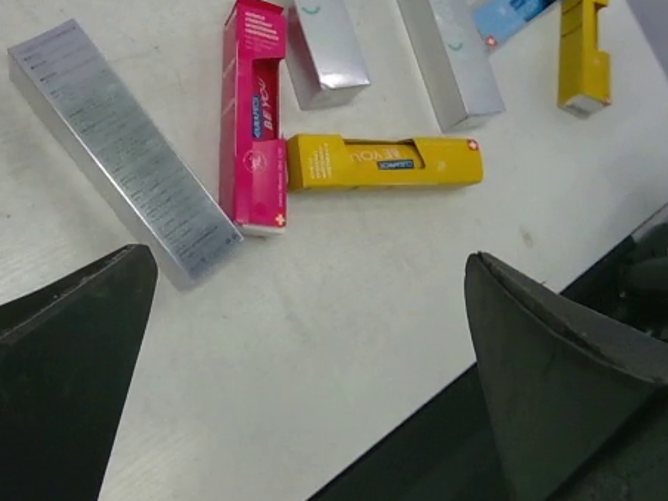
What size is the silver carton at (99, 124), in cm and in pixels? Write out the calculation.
True size ≈ 16.8 cm
Endpoints: (34, 39), (212, 270)
Size in pixels = sqrt((212 - 34)^2 + (270 - 39)^2) = 292 px
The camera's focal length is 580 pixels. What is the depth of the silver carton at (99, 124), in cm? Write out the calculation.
Distance = focal length * true size / size in pixels = 580 * 16.8 / 292 = 33.4 cm
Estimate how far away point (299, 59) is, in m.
0.431
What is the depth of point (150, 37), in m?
0.405
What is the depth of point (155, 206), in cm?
33.9
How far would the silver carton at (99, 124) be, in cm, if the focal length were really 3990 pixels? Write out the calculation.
Distance = focal length * true size / size in pixels = 3990 * 16.8 / 292 = 229.6 cm
